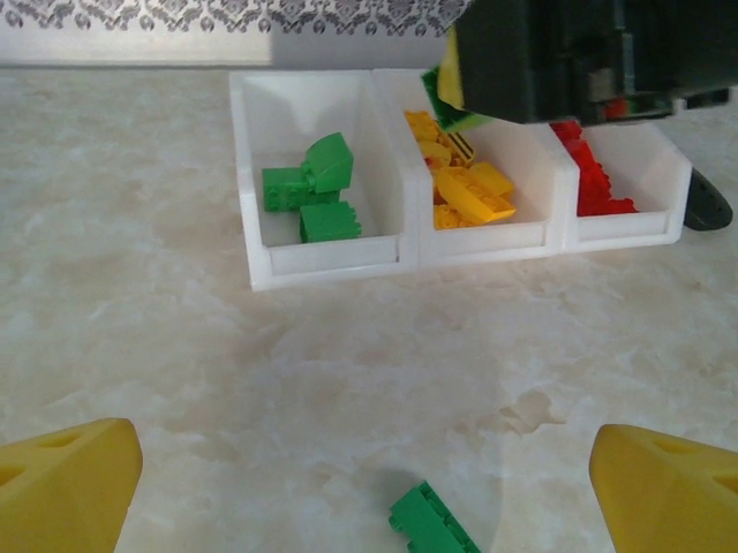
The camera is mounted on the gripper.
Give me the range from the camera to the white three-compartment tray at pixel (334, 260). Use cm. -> 32 cm
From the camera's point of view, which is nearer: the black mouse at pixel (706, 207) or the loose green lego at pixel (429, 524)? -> the loose green lego
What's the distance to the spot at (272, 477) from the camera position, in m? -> 0.27 m
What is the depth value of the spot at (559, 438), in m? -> 0.30 m
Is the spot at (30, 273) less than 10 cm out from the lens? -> no
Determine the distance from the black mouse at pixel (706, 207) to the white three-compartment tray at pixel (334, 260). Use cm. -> 37 cm
